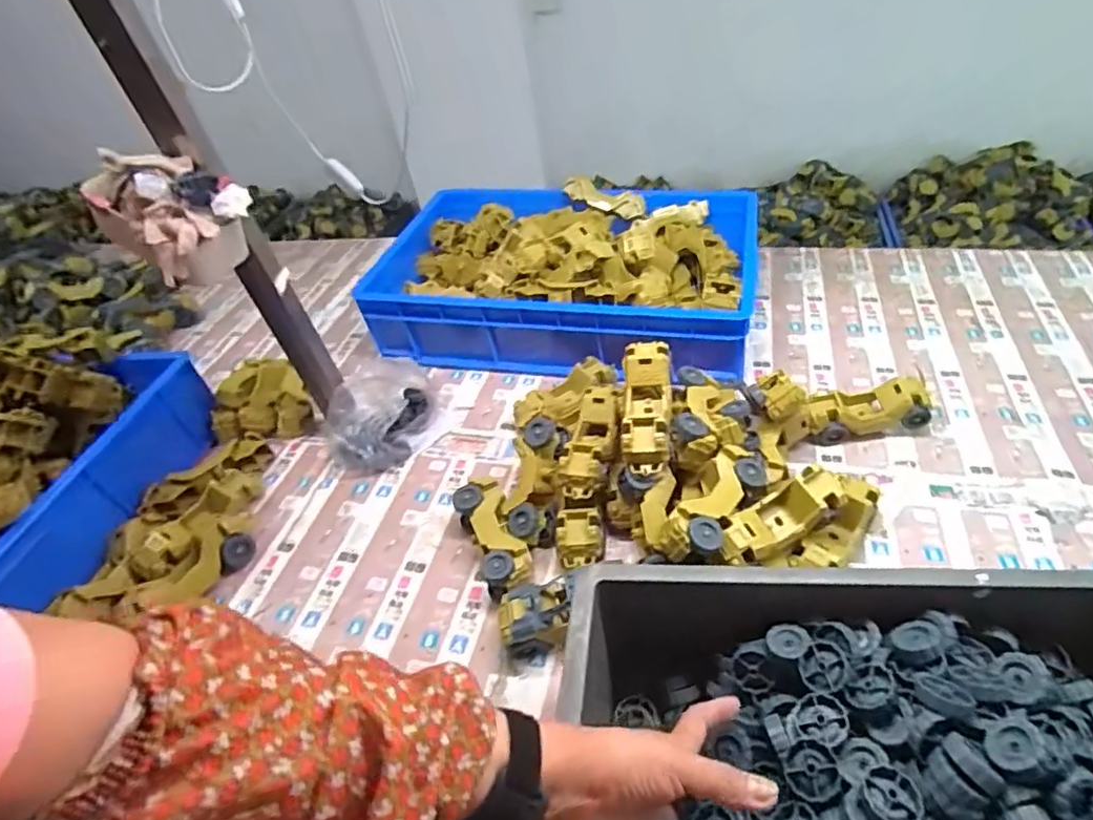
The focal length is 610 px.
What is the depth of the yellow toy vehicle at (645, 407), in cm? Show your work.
Endpoints: (650, 341), (645, 473)
Physical size ≈ 15.9 cm
Size in pixels = √((650 − 645)² + (473 − 341)²) = 132 px
Depth = focal length × physical size / size in pixels = 610 × 15.9 / 132 = 73.5 cm
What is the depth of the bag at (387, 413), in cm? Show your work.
Endpoints: (324, 415), (436, 415)
Physical size ≈ 16.8 cm
Size in pixels = 436 − 324 = 112 px
Depth = focal length × physical size / size in pixels = 610 × 16.8 / 112 = 91.5 cm
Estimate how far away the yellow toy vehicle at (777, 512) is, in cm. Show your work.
Endpoints: (726, 561), (840, 479)
Physical size ≈ 15.8 cm
Size in pixels = √((840 − 726)² + (561 − 479)²) = 140 px
Depth = focal length × physical size / size in pixels = 610 × 15.8 / 140 = 68.8 cm
